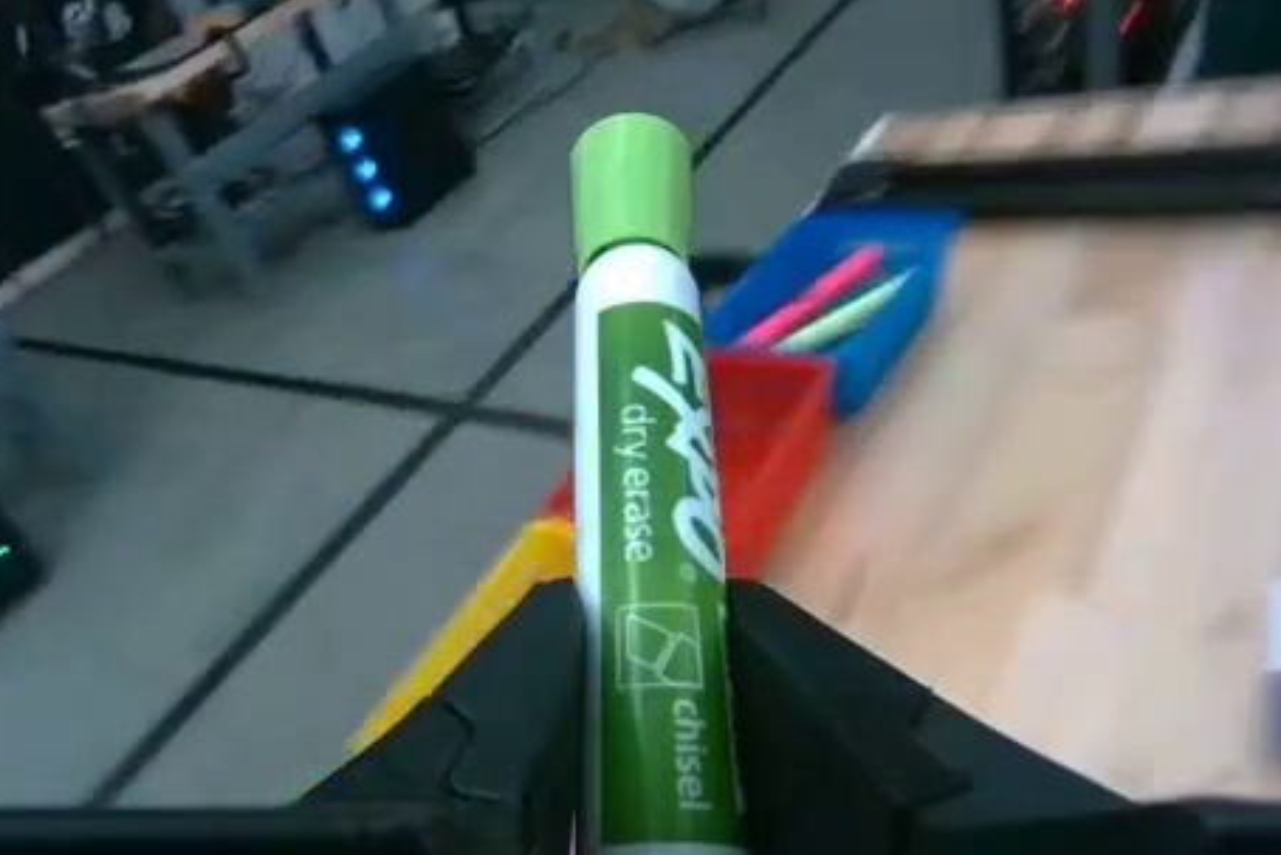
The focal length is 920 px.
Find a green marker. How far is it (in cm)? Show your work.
Pixel: (641, 517)
Endpoints: (573, 541), (723, 540)
Size in pixels = √((723 − 573)² + (541 − 540)²) = 150 px
Actual size ≈ 1.7 cm
Depth = focal length × actual size ÷ size in pixels = 920 × 1.7 ÷ 150 = 10.4 cm
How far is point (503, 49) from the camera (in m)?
4.42
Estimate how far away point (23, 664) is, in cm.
222.8
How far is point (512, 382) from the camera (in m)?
2.44
